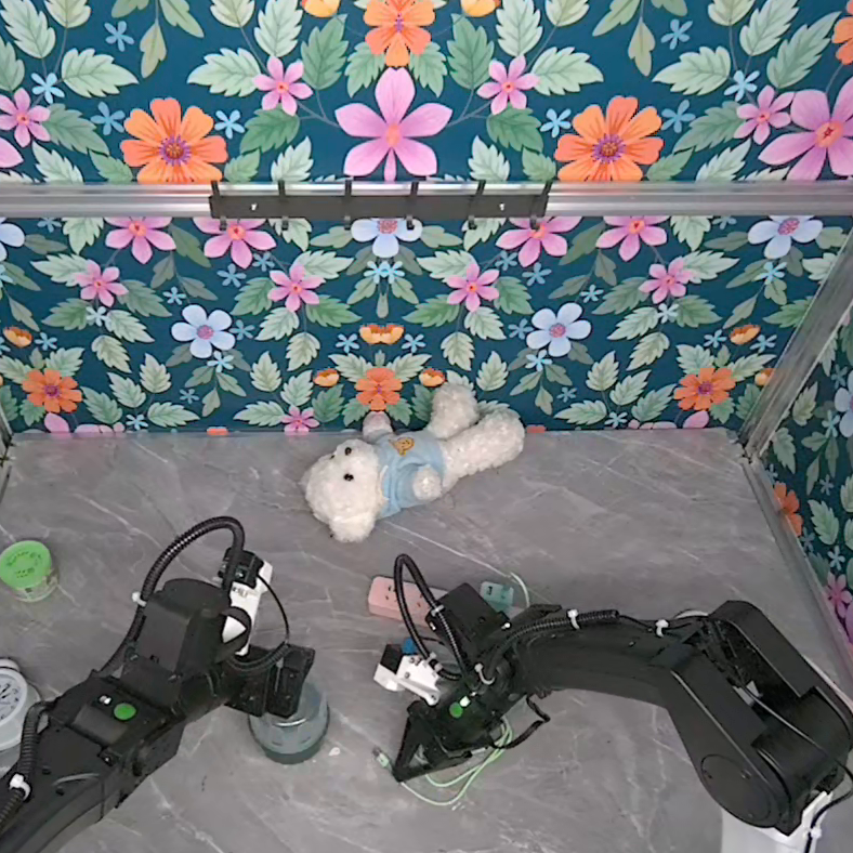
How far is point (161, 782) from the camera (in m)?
0.898
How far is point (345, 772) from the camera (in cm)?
90.3
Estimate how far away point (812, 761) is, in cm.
51.6
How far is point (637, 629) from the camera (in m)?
0.613
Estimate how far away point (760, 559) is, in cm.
109.5
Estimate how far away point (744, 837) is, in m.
0.561
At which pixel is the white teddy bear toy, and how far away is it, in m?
(351, 484), 1.060 m
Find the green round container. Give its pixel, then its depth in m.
(24, 569), 1.019 m
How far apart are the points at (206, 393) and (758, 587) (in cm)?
82.7
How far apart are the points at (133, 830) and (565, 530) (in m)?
0.684
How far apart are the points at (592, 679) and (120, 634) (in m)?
0.618
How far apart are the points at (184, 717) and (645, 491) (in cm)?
81.4
